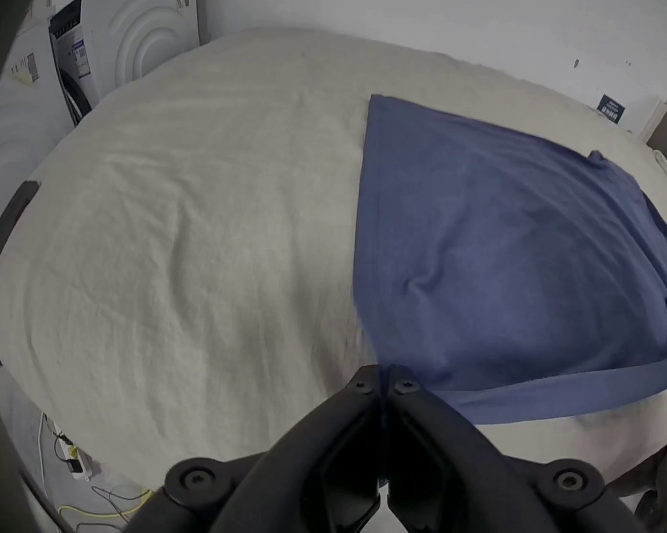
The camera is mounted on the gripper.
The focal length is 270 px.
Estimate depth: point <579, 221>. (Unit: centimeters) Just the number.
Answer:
25.9
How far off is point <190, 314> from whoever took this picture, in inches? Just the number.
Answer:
7.7
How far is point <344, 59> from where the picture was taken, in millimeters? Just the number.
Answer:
527
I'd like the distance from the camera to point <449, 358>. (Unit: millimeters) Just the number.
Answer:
187
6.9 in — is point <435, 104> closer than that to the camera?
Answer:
Nope.
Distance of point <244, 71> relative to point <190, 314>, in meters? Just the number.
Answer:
0.509
